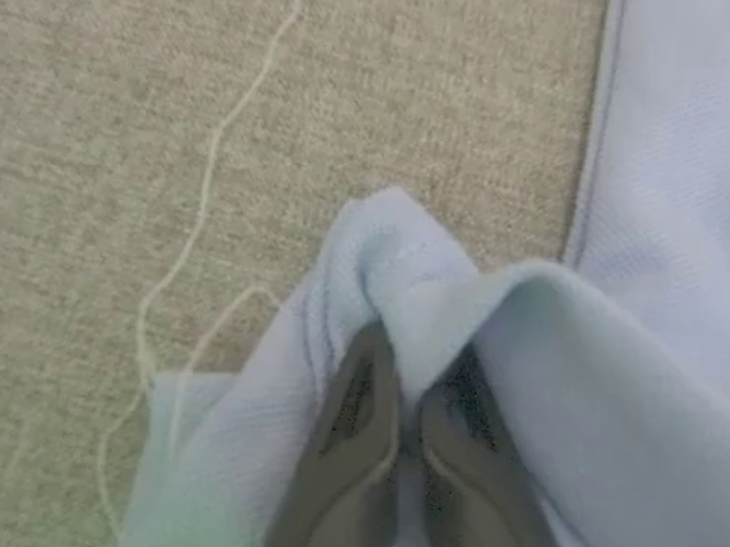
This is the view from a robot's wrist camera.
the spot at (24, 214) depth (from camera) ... 0.107 m
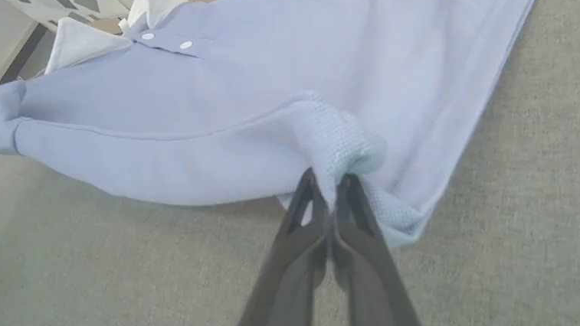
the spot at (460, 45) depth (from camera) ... 0.202 m
